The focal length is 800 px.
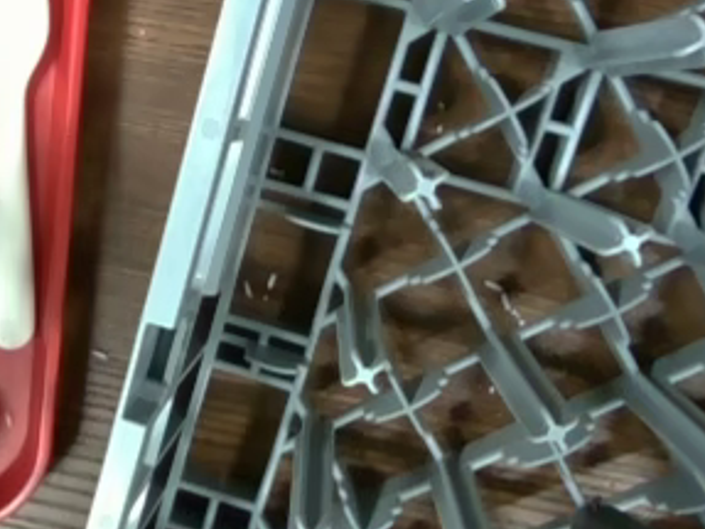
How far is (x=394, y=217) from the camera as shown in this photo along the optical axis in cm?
30.3

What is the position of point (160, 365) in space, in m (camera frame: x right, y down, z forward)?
(-0.056, 0.029, 0.228)

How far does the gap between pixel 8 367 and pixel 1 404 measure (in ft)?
0.056

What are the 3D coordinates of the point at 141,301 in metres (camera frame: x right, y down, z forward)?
(-0.084, 0.015, 0.310)

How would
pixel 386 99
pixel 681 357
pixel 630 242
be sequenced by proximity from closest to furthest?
1. pixel 630 242
2. pixel 386 99
3. pixel 681 357

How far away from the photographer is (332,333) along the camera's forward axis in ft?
1.011

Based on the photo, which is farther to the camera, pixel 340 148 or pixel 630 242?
pixel 340 148

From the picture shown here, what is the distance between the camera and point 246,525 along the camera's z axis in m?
0.319

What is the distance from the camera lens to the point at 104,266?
1.007 ft

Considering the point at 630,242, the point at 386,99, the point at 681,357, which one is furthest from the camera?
the point at 681,357

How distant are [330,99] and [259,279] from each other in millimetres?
73

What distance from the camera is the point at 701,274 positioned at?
0.302 m

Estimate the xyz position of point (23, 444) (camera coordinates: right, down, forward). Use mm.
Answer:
(-138, 76, 318)

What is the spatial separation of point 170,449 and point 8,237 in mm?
104

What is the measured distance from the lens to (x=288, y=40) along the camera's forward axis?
24.3 centimetres

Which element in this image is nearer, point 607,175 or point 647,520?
point 607,175

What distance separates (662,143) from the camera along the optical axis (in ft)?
0.904

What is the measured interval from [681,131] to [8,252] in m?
0.248

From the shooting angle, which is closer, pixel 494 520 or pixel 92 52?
pixel 92 52

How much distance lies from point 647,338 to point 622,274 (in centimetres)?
2.8

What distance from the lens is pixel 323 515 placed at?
0.240 metres

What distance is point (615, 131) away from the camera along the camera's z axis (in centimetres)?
29.3

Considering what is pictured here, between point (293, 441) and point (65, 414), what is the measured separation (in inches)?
3.82
